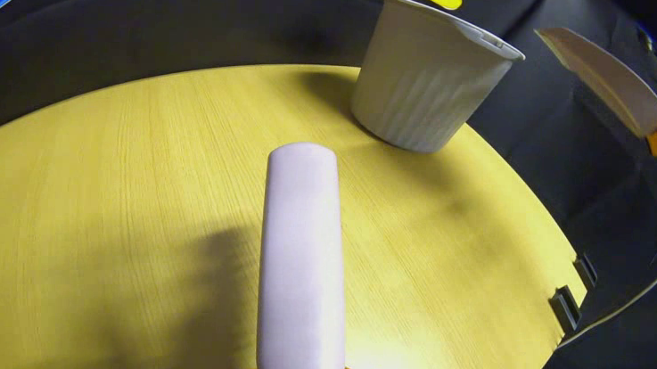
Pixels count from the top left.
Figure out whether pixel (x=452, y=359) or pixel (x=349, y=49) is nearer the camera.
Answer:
pixel (x=452, y=359)
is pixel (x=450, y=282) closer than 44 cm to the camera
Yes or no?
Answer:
yes
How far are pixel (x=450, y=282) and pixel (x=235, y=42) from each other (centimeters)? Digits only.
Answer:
54.9
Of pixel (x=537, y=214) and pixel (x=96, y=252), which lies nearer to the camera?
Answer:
pixel (x=96, y=252)
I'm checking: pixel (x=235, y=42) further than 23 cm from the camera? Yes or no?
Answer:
yes
